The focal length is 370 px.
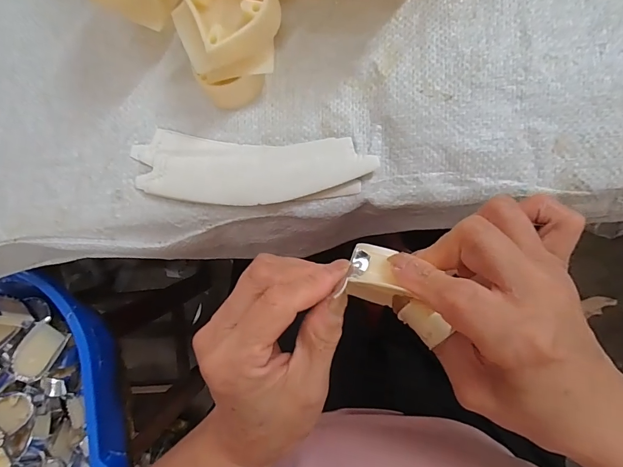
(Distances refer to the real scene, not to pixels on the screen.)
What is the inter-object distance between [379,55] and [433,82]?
39 millimetres

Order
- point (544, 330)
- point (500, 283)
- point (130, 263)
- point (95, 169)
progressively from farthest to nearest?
point (130, 263) → point (95, 169) → point (500, 283) → point (544, 330)

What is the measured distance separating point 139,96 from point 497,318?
272 mm

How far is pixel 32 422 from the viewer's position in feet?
1.455

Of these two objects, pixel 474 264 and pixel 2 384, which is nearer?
pixel 474 264

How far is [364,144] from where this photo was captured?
10.04 inches

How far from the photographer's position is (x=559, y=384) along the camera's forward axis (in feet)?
0.509

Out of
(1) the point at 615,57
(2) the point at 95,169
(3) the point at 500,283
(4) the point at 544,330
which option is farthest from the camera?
(2) the point at 95,169

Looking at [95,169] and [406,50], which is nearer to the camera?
[406,50]

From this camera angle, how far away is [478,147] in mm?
242

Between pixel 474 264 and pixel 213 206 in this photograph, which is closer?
pixel 474 264

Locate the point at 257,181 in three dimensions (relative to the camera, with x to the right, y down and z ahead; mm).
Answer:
(-37, -35, 253)

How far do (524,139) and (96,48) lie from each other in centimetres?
31.0

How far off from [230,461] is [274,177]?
170 millimetres

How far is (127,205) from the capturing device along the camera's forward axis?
273mm

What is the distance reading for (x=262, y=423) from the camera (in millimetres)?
177

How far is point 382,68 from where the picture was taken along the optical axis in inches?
9.80

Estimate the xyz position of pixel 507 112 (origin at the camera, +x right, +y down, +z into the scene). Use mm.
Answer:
(123, -76, 240)

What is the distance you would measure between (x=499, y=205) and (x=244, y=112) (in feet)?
0.582

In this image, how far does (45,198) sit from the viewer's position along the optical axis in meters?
0.279

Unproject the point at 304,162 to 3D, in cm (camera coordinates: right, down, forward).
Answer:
(-0.6, -4.8, 25.3)

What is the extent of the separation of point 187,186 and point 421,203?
162 millimetres

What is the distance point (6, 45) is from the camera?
29.3 cm
